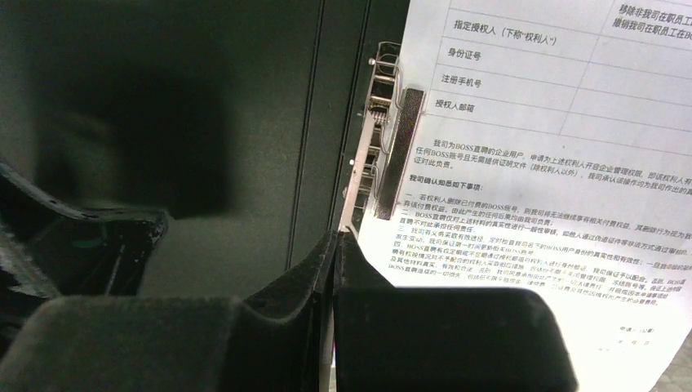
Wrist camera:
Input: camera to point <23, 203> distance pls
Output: About 3.9 in
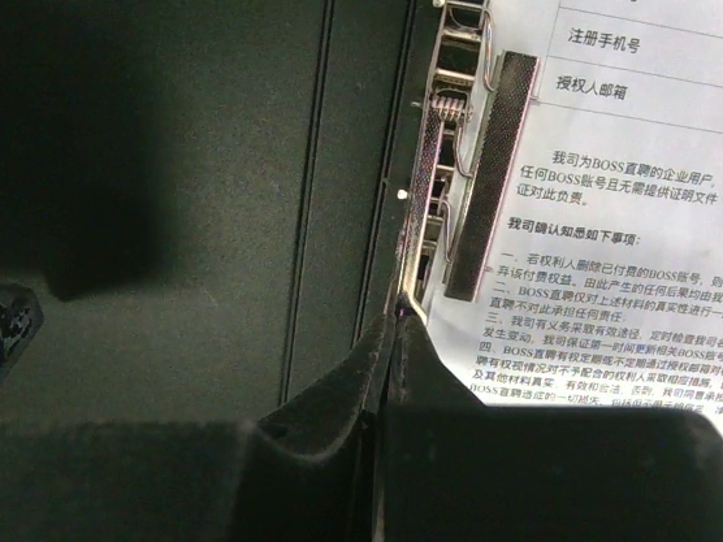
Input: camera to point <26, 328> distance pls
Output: About 6.4 in
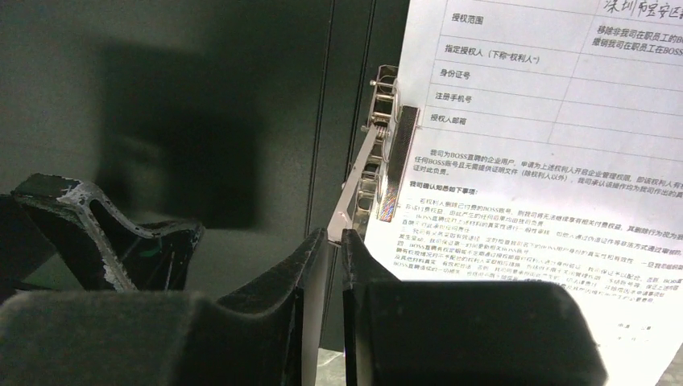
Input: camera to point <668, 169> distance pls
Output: About 7.3 in
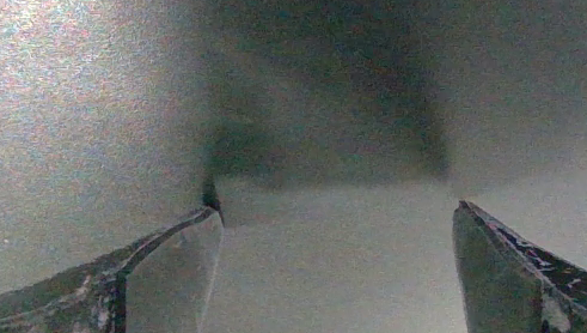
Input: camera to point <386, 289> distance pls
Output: About 6.9 in
